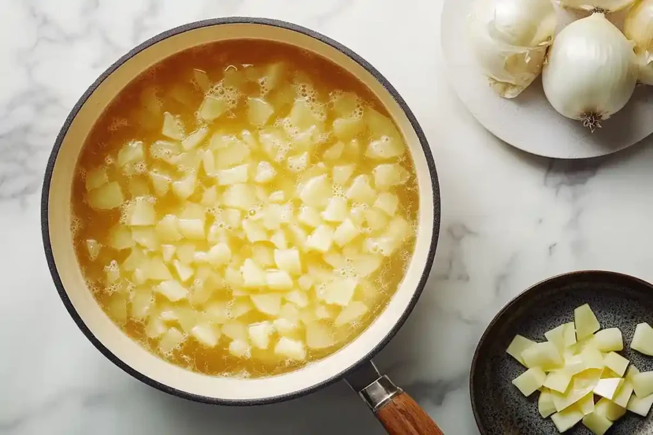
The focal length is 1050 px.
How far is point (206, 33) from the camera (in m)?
0.70
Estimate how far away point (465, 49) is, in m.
0.74
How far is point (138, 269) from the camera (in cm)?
72.0
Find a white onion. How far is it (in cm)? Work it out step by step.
Position in the image: (590, 71)
Opposite edges: (583, 125), (599, 14)
Apparent size = sqrt((599 - 583)**2 + (125 - 14)**2) = 112 px
Real size ~ 7.5 cm
Depth = focal length * real size / apparent size = 1050 * 7.5 / 112 = 70.3 cm
